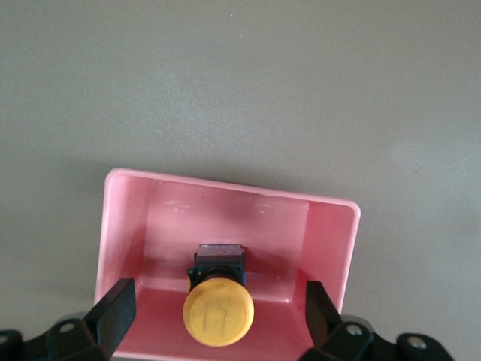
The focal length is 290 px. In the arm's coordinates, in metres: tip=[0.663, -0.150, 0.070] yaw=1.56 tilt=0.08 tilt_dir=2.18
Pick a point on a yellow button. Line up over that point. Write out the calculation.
Yellow button: at (219, 316)
Where the gripper would land: (223, 287)
Gap right in the picture ≈ -0.003 m
Gap up in the picture ≈ -0.012 m
Picture right, in the arm's axes = (cos(yaw), sin(yaw)) = (cos(1.56), sin(1.56)) = (0.011, 1.000)
Picture up, in the arm's axes = (-sin(yaw), cos(yaw)) = (-1.000, 0.011)
Move = gap right × picture right + gap up × picture up = -0.003 × (0.011, 1.000) + (-0.012) × (-1.000, 0.011) = (0.012, -0.003) m
Goal = tip + move = (0.663, -0.150) + (0.012, -0.003) = (0.675, -0.153) m
Distance to move = √(0.012² + (-0.003)²) = 0.012 m
Lined up before moving (within 0.02 m)? 0.012 < 0.02, so yes
